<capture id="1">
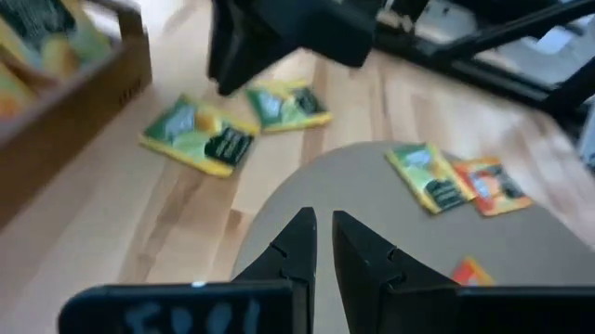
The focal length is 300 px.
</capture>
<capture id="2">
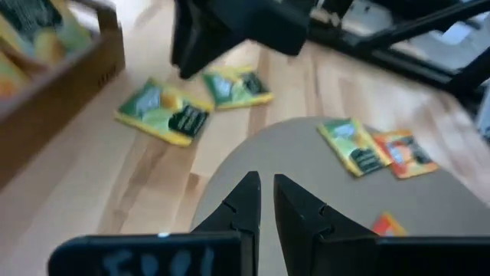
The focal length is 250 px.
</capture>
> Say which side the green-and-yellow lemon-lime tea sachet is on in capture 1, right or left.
left
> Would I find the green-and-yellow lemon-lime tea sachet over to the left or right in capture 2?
left
